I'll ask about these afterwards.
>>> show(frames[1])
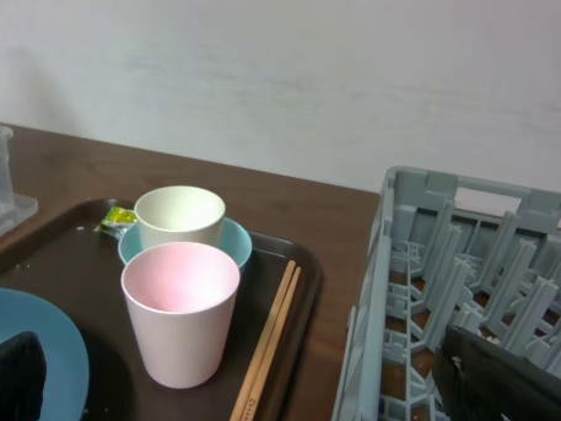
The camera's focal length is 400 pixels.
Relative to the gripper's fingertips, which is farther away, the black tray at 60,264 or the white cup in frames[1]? The black tray
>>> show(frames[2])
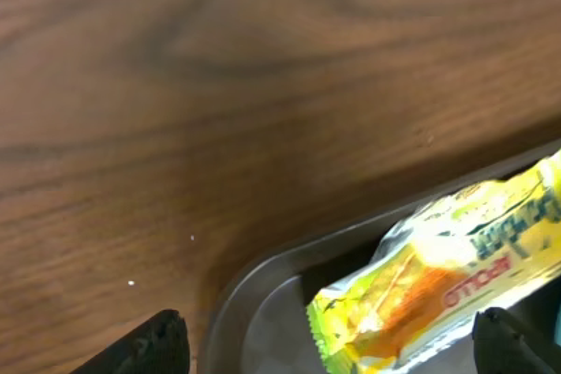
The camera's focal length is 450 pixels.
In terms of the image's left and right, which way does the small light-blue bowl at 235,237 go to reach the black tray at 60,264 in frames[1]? Left
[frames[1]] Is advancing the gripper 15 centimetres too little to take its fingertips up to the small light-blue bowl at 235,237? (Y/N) Y
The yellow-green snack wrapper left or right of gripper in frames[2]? Right
